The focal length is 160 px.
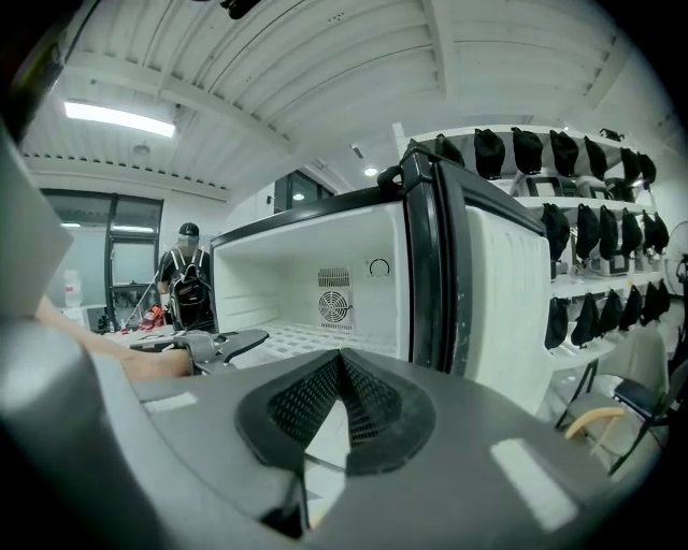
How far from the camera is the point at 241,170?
7.593ft

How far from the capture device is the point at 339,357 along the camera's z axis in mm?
99

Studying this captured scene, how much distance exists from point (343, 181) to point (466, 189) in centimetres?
673.6

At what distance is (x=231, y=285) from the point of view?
35.5 centimetres

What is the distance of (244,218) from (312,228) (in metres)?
4.006

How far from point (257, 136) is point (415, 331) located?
7.895ft

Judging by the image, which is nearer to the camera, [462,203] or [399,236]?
[462,203]

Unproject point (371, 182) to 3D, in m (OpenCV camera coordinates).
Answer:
(1.147, -3.404, 5.683)

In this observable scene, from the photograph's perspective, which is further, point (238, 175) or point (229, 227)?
point (229, 227)

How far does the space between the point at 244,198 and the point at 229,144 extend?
1.327 metres

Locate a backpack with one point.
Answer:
(191,280)

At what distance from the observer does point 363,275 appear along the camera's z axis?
0.400m

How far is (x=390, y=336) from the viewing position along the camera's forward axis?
0.365 meters

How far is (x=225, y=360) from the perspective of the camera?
0.154 meters

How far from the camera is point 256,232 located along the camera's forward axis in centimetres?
25.4

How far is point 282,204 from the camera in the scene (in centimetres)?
451.6

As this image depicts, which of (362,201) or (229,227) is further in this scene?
(229,227)

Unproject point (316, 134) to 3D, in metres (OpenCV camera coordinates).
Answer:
(-0.328, -1.818, 1.775)
